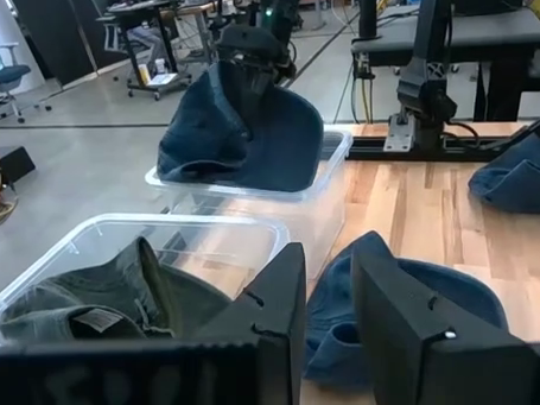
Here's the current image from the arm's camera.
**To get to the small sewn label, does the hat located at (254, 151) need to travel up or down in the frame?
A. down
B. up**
A

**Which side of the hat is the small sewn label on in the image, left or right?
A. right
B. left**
B

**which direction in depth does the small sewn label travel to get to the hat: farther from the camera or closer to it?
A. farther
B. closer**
A

